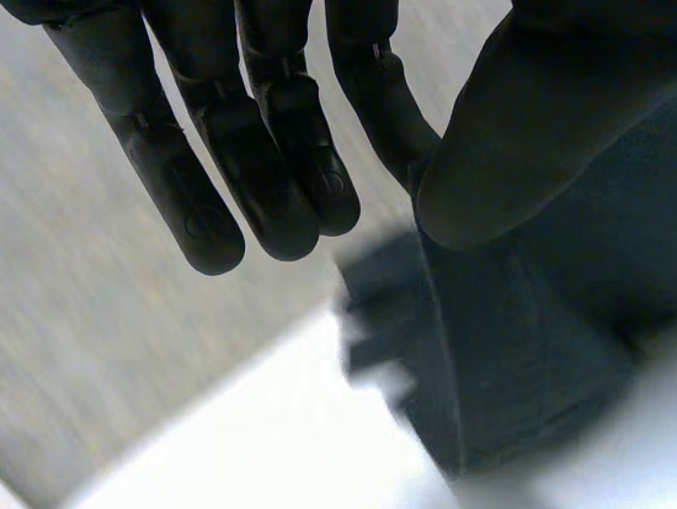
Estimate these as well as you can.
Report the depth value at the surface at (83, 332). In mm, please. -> 560
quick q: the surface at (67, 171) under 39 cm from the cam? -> no
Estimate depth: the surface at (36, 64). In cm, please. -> 51.7
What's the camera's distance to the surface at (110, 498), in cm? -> 49.7
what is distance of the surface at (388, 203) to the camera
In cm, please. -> 65.2
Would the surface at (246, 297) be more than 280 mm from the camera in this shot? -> yes
